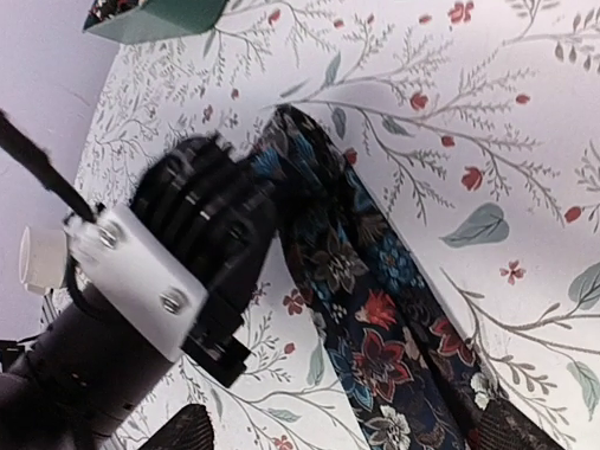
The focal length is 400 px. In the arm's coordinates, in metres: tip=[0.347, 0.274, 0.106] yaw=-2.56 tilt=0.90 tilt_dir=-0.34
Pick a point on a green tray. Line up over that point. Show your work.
Green tray: pixel (185, 4)
Going straight down, the gripper lands at: (473, 366)
Error right in the image ≈ -0.221 m
Error up in the image ≈ 0.306 m
Image right, in the arm's axes = (cos(yaw), sin(yaw)) = (cos(-2.56), sin(-2.56)) = (-0.836, -0.549)
Image up, in the arm's axes = (-sin(yaw), cos(yaw)) = (0.549, -0.836)
Move = error right · image right + error up · image up = -0.221 · (-0.836, -0.549) + 0.306 · (0.549, -0.836) = (0.353, -0.134) m
New position = tip + move = (0.347, 0.274) + (0.353, -0.134) = (0.700, 0.140) m
Length of the move = √(0.353² + (-0.134)²) = 0.378 m
Lined up already (within 0.02 m)? 0.378 ≥ 0.02, so no
